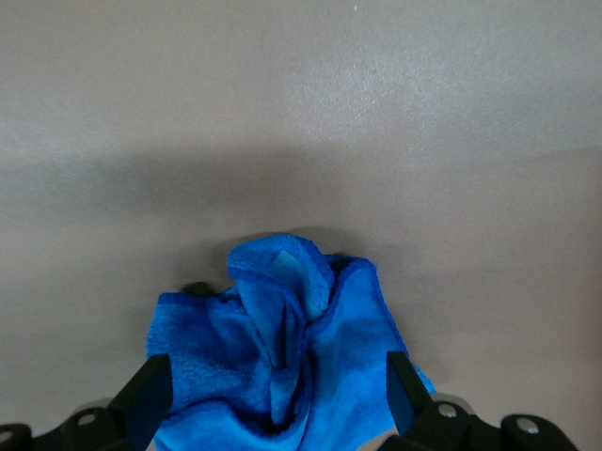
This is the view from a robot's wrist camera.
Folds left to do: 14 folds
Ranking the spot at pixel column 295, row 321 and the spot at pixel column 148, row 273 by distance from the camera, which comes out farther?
the spot at pixel column 148, row 273
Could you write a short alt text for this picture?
A crumpled blue cloth lies on a plain grey surface between two black gripper fingers.
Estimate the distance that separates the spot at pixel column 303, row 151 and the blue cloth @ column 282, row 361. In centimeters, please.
9.2 cm
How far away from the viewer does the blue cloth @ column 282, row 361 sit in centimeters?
15.3 cm
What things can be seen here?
A blue cloth, two black gripper fingers and a grey surface
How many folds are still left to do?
14 folds
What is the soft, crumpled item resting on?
A plain grey surface
